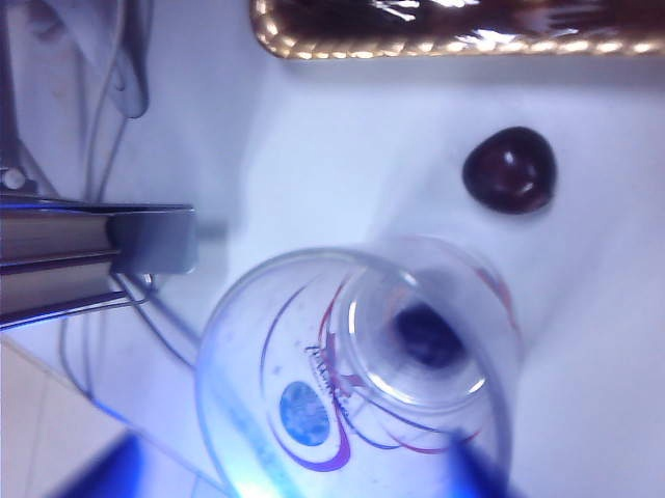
**Question:** Lateral offset direction of the dark cherry at x=428, y=336 relative to the TCP: left or right?
**Answer:** Right.

**Question:** what's the forward distance to the dark cherry at x=428, y=336 from the fingertips along the approach axis
No need to be exact.
**Answer:** Approx. 8 cm.

